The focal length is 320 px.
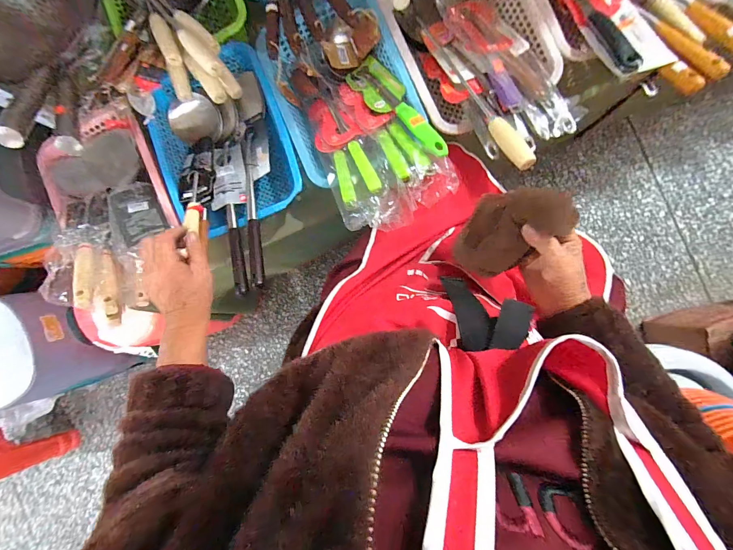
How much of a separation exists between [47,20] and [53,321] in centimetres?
65.0

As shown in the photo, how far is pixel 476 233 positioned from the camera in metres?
0.409

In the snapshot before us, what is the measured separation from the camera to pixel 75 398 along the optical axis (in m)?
1.217

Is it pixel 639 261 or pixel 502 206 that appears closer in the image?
pixel 502 206

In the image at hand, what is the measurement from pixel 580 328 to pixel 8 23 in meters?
1.147

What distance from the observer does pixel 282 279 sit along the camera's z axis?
1106mm

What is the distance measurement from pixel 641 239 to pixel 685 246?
0.115 metres

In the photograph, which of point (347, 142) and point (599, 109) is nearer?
point (347, 142)

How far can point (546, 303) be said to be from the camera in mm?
387

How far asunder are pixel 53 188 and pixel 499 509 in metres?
0.862

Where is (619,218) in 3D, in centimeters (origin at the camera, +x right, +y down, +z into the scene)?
(77.1, -17.1, 97.4)

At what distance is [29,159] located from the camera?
2.074 feet

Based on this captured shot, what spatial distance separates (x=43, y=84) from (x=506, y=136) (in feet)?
2.526

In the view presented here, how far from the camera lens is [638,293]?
96.7 cm

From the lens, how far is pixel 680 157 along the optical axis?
94.4 centimetres

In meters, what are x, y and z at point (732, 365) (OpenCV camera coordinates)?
(0.853, 0.211, 0.745)

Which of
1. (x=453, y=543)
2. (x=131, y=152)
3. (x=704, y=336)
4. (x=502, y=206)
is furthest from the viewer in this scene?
(x=704, y=336)

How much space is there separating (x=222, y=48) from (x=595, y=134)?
102.3 cm

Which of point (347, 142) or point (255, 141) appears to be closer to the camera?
point (347, 142)

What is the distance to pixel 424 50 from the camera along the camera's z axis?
57.7 cm

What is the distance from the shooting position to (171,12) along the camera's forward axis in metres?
0.535

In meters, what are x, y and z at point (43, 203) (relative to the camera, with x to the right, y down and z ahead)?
(-0.641, -0.141, 0.635)

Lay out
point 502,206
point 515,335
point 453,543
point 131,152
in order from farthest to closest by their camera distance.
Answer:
point 131,152, point 502,206, point 515,335, point 453,543
